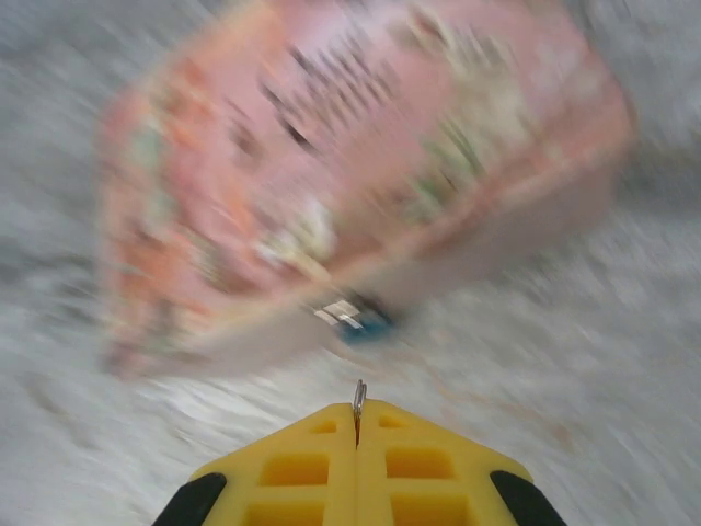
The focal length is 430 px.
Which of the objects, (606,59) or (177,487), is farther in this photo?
(177,487)

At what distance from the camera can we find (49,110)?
50.0 cm

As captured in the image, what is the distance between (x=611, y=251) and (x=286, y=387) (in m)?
0.190

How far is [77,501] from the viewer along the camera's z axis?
31.3cm

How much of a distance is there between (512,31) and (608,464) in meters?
0.178

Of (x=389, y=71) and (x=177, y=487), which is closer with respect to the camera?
(x=389, y=71)

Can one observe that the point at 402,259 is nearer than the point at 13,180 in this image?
Yes

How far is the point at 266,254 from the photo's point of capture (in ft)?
0.594

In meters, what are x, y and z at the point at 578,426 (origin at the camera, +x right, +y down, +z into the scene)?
(0.100, 0.072, 0.186)

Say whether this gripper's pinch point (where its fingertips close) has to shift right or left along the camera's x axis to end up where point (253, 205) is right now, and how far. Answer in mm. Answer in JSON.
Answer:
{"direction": "left", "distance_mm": 45}

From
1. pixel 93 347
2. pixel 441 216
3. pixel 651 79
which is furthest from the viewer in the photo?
pixel 93 347

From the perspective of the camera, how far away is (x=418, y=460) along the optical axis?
7.2 centimetres

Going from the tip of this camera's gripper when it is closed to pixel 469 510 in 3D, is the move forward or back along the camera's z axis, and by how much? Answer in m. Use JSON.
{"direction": "back", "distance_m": 0.035}

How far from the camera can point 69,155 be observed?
1.480 ft

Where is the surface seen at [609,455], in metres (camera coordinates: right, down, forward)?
(0.109, 0.081, 0.179)

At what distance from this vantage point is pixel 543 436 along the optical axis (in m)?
0.191

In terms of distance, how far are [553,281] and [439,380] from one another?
0.075m

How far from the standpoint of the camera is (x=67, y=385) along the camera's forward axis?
353mm

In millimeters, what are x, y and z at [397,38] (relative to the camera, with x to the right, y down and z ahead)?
(19, -95, 179)

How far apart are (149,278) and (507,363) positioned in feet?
0.590

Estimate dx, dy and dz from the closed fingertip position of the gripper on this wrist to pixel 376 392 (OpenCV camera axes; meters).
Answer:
(0.012, 0.035, 0.139)

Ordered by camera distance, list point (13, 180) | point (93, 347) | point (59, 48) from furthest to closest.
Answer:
point (59, 48)
point (13, 180)
point (93, 347)

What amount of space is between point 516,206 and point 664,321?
9.9 centimetres

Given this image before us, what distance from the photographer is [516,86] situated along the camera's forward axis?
0.485ft

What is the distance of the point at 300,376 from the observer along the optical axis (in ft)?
0.839

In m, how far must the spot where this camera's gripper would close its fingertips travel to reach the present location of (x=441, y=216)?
0.082

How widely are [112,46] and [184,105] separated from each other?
333 millimetres
